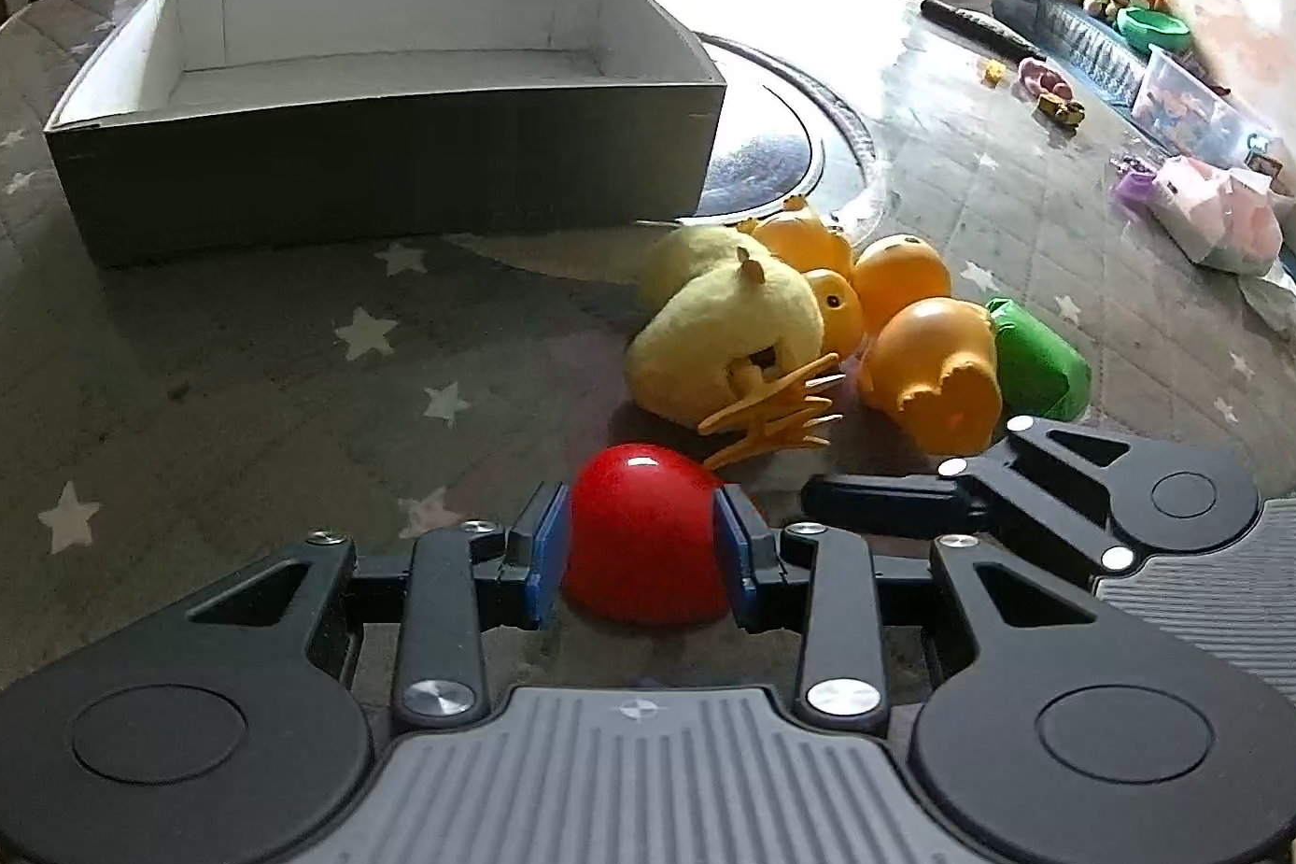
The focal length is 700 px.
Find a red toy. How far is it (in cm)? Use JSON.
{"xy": [644, 565], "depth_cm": 17.3}
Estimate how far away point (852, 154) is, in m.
0.41
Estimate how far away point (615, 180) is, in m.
0.29
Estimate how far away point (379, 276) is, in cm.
25.9
